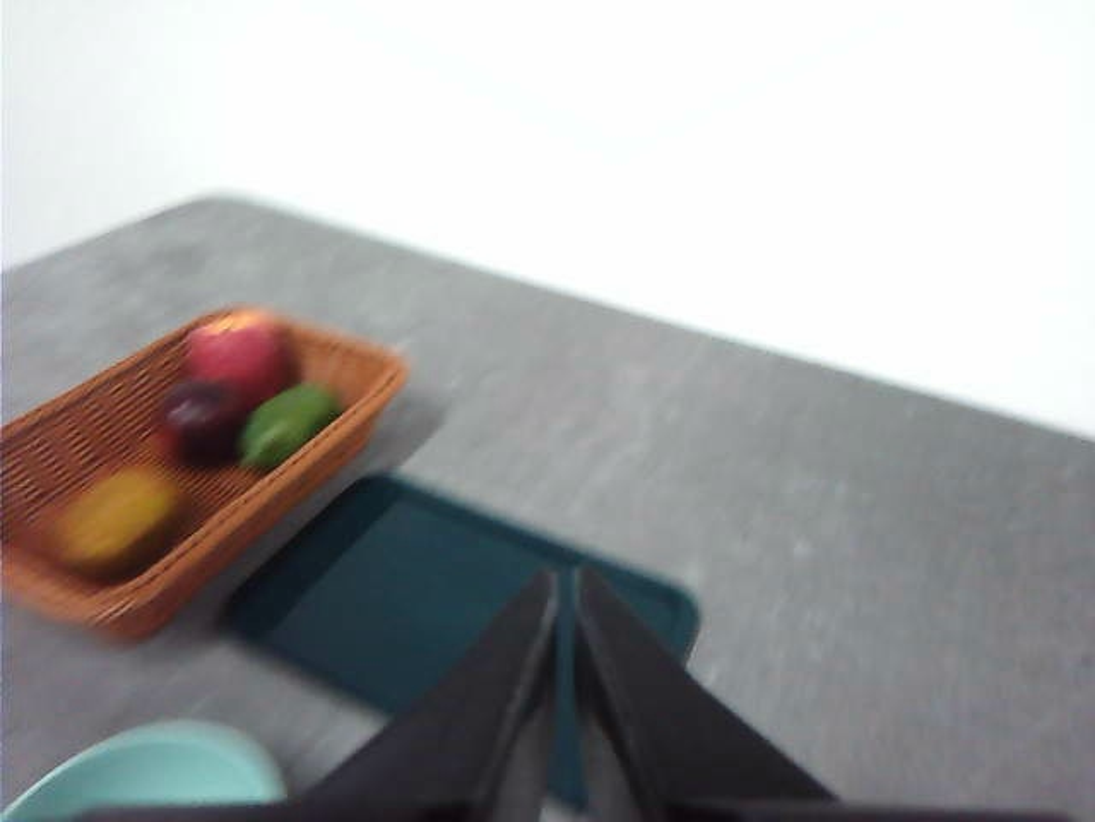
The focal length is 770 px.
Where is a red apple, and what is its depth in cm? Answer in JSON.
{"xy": [242, 350], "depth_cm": 58.5}
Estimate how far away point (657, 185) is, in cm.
77.4
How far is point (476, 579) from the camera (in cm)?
51.2
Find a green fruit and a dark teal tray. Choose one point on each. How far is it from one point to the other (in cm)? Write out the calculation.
Green fruit: pixel (291, 418), depth ≈ 54.5 cm
Dark teal tray: pixel (385, 589), depth ≈ 49.9 cm
Offset across the image ≈ 13.4 cm
Depth offset = 54.5 - 49.9 = 4.6 cm
Total distance = sqrt(offset across the image^2 + depth offset^2) = sqrt(13.4^2 + 4.6^2) = 14.2 cm
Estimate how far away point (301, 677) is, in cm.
44.4
